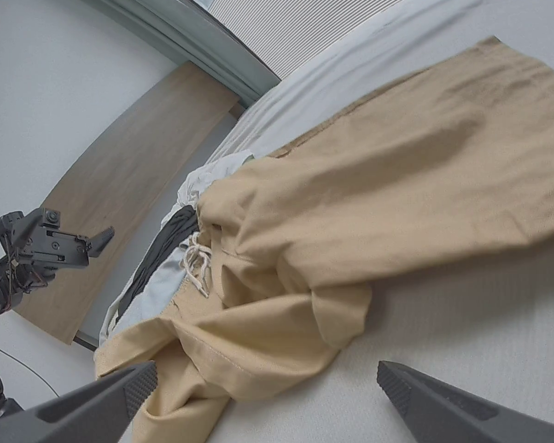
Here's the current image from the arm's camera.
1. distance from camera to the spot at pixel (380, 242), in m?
0.097 metres
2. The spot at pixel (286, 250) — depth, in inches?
5.0 inches
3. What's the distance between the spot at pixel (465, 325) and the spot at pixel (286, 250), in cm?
9.2 centimetres
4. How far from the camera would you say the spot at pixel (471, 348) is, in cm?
7.0 centimetres
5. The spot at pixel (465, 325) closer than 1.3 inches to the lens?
No
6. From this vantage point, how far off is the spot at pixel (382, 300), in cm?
11.3 centimetres
